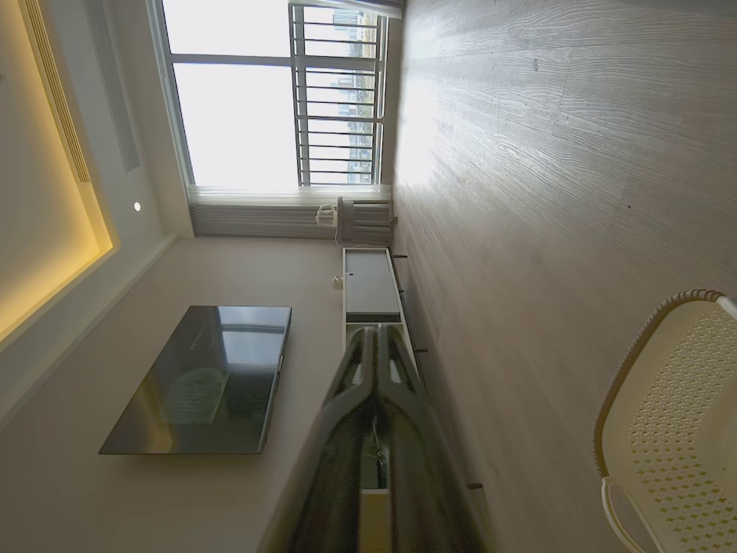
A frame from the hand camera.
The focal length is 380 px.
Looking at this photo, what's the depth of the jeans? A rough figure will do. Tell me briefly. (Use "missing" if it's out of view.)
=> missing
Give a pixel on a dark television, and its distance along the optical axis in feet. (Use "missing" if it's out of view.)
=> column 206, row 384, 7 feet
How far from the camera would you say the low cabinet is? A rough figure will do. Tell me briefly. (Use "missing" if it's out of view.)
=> 8 feet, roughly.
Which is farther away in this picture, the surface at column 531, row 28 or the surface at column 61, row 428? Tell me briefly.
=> Farther: the surface at column 61, row 428
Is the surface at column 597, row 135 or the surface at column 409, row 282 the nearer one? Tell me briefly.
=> The surface at column 597, row 135 is in front.
